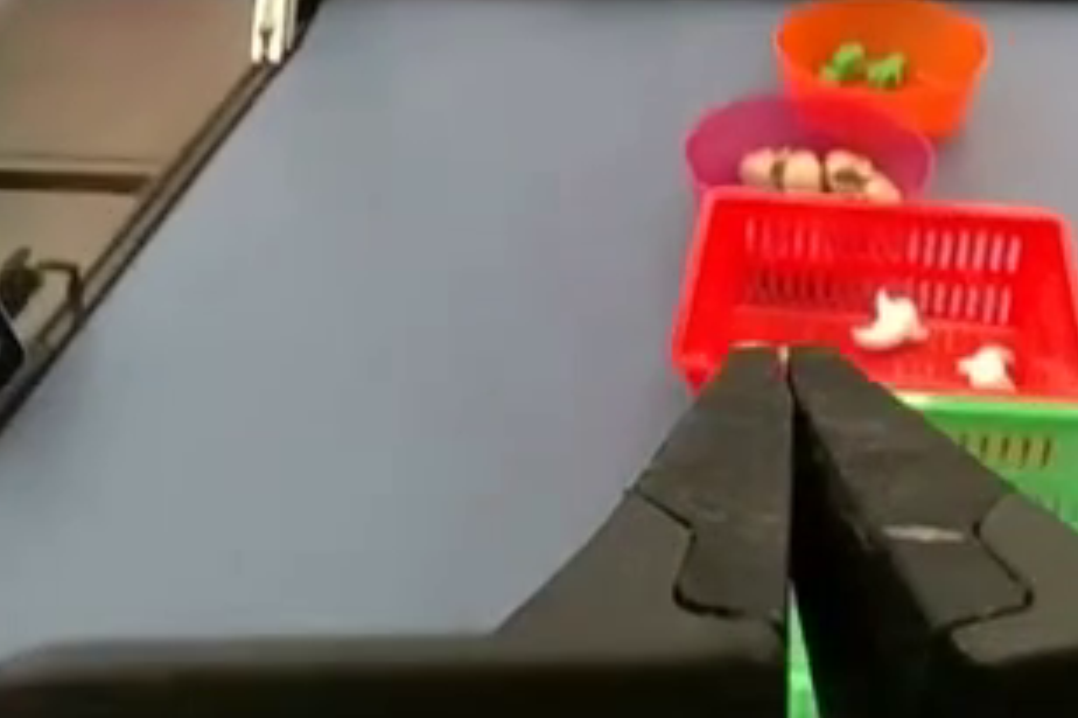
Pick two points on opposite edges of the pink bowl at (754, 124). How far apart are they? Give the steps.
Physical span ≈ 11.8 cm
Opposite edges: (687, 141), (928, 150)
Span in the image = √((928 − 687)² + (150 − 141)²) = 241 px
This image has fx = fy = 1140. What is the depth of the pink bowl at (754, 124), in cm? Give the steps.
Depth = focal length × physical span ÷ span in the image = 1140 × 11.8 ÷ 241 = 55.8 cm
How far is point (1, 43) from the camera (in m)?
2.602
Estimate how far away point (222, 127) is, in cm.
65.4
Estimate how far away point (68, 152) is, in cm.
222.9
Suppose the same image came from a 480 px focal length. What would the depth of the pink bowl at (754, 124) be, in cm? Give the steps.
Depth = focal length × physical span ÷ span in the image = 480 × 11.8 ÷ 241 = 23.5 cm
